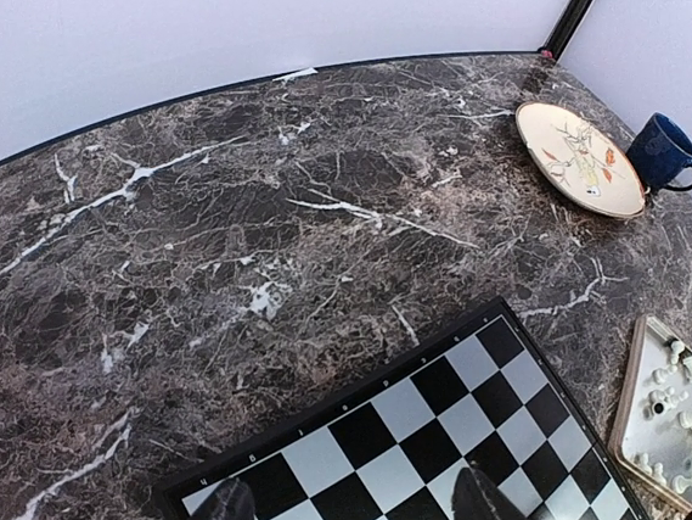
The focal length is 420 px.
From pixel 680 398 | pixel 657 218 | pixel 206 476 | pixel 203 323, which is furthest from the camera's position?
pixel 657 218

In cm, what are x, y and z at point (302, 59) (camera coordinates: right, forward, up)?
(-5.3, 46.9, 24.5)

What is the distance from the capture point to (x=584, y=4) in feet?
2.037

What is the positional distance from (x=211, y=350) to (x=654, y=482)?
37.2 cm

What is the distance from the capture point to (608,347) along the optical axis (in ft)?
1.079

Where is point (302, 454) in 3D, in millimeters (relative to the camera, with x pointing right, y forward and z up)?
(-25, 221, -111)

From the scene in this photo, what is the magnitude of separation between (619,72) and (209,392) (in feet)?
2.835

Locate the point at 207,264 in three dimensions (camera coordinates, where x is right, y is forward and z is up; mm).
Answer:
(-101, 294, -3)

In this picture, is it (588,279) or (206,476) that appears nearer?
(206,476)

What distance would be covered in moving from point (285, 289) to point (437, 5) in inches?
18.24

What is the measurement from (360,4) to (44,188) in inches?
15.76

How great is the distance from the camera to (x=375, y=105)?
1.453 ft

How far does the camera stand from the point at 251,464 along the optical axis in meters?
0.212

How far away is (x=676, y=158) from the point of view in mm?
446

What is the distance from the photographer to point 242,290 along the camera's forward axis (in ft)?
0.949

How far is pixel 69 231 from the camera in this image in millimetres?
283

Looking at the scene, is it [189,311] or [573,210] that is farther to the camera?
[573,210]

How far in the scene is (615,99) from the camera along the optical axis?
2.200 feet

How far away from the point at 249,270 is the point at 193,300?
4.7cm

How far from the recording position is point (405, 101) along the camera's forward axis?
46.0cm

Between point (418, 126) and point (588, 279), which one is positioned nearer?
point (588, 279)

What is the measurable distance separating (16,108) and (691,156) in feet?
2.654

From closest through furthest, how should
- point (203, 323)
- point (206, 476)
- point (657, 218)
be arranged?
point (206, 476), point (203, 323), point (657, 218)
